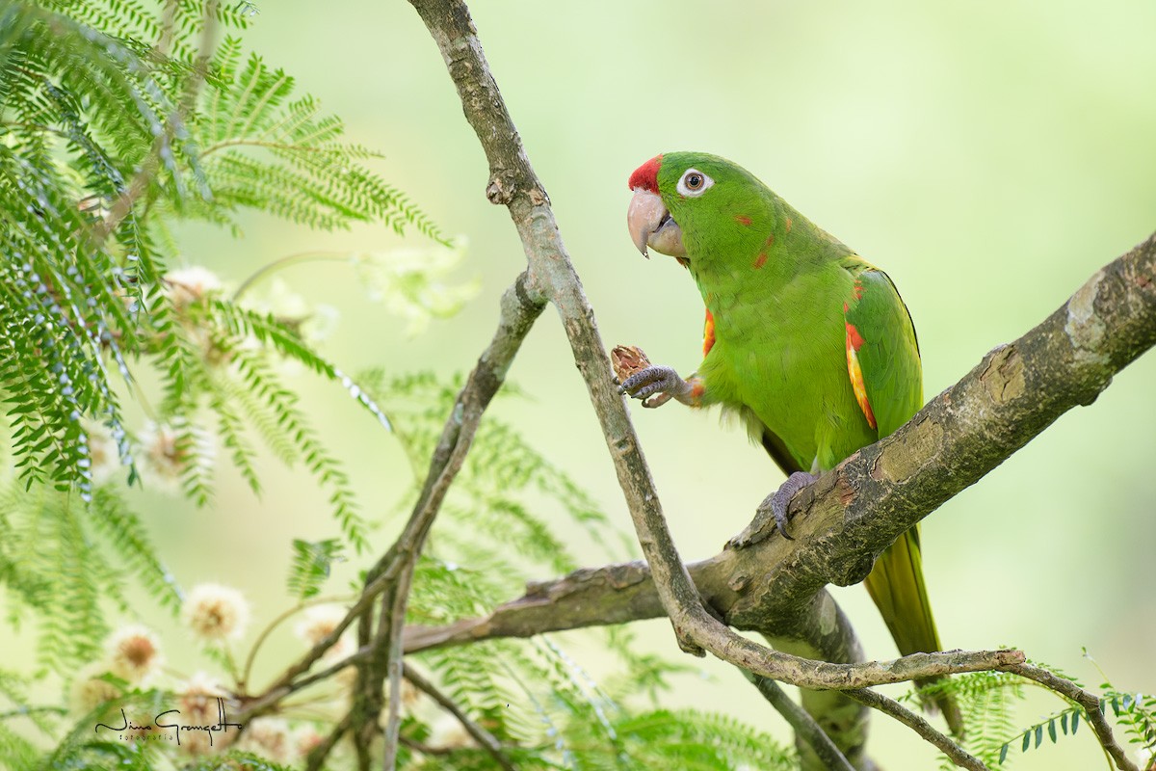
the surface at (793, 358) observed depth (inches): 23.9
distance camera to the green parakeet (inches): 24.0
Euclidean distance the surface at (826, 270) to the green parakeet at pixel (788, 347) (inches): 1.6
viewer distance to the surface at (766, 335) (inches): 24.2
